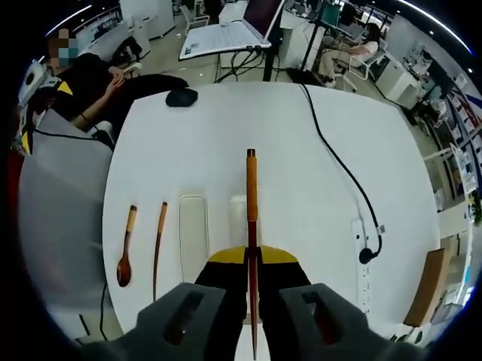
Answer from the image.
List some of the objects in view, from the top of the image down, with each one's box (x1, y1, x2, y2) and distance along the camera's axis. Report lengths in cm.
white office chair: [335, 61, 358, 93], 138.4 cm
black computer mouse: [166, 88, 198, 108], 36.7 cm

